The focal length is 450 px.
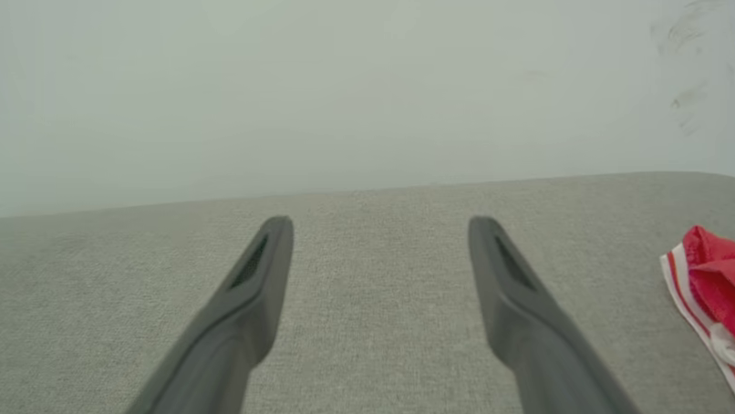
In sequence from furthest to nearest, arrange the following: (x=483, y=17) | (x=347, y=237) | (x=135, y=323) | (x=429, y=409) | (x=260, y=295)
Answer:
(x=483, y=17) > (x=347, y=237) > (x=135, y=323) > (x=429, y=409) > (x=260, y=295)

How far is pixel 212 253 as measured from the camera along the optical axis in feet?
1.267

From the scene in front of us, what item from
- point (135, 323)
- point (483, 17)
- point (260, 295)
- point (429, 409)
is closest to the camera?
point (260, 295)

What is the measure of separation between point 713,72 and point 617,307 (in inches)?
18.94

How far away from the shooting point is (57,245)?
1.462 ft

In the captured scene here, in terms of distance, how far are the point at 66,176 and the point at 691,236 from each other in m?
0.857

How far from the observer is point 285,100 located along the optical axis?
646 millimetres

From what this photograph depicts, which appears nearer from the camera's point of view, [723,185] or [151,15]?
[723,185]

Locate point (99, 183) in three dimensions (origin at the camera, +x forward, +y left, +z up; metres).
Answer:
(0.743, 0.447, 0.039)

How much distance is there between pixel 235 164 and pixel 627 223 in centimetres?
54.5

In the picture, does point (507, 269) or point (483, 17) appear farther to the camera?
point (483, 17)

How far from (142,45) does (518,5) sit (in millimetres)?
521

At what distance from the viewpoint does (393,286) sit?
0.314m

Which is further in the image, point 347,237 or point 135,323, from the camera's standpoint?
point 347,237

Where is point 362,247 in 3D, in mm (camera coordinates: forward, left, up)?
(367, 4, -33)

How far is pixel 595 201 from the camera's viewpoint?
0.402m

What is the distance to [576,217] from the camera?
0.376 meters

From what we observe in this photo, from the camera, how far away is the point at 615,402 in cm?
6.3

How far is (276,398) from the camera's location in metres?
0.242

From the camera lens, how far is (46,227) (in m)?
0.508

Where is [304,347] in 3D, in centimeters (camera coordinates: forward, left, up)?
(27.1, 3.9, -8.5)

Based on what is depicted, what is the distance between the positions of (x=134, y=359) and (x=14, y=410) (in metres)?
0.068

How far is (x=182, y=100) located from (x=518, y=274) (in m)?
0.672
